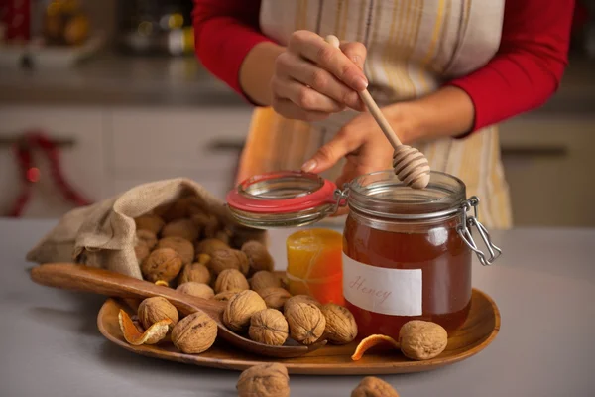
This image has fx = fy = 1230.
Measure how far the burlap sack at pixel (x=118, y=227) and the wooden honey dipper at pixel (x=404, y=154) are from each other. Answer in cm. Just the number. 30.5
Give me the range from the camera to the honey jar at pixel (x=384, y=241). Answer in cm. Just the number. 108.8
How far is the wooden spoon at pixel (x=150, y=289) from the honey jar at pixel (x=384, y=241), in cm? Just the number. 23.0
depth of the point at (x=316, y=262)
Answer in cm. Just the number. 118.0
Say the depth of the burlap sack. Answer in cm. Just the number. 121.3
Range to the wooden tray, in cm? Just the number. 110.1
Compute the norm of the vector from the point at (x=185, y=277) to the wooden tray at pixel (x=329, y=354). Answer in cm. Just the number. 19.2
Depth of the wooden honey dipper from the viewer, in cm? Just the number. 109.1
